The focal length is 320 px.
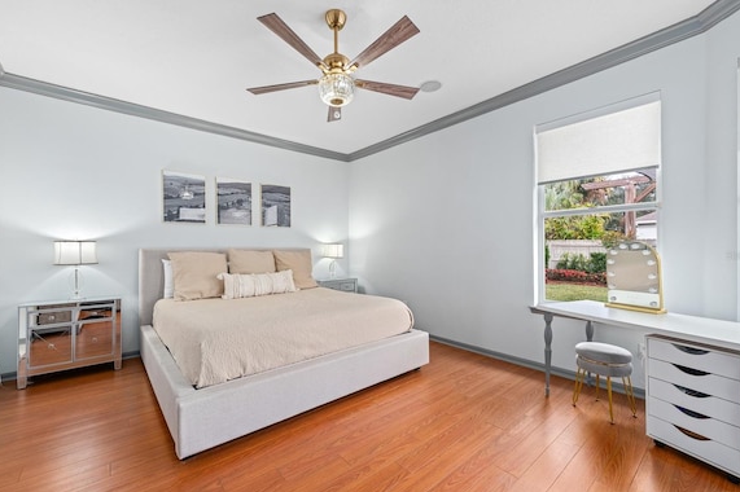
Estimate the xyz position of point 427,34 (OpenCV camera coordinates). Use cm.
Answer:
(41, -155, 240)

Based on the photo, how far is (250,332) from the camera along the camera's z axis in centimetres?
207

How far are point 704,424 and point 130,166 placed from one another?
510cm

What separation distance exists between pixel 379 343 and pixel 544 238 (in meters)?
1.96

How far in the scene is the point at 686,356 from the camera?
183 cm

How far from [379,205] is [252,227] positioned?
1.90 meters

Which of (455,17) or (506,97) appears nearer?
(455,17)

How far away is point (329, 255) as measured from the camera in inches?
195

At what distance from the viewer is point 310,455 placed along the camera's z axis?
182 centimetres

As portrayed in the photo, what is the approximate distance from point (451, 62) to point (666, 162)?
181cm

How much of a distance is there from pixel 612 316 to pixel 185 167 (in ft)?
14.5

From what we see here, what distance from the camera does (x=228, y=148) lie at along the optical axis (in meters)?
4.14

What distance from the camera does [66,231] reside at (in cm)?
305

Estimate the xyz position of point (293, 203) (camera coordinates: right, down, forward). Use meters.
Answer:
(-1.18, -0.63, 4.79)

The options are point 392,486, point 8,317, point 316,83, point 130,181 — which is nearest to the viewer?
point 392,486

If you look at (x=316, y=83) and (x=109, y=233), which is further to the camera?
(x=109, y=233)

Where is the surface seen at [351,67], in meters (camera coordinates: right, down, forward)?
(-0.13, -1.16, 2.10)

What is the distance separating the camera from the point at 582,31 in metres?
2.43

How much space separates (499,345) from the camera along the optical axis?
11.2ft

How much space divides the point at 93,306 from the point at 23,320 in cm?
47

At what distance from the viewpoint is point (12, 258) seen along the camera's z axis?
278 cm

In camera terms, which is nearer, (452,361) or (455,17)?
(455,17)

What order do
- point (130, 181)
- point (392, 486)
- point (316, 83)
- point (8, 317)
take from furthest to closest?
point (130, 181) > point (8, 317) > point (316, 83) > point (392, 486)
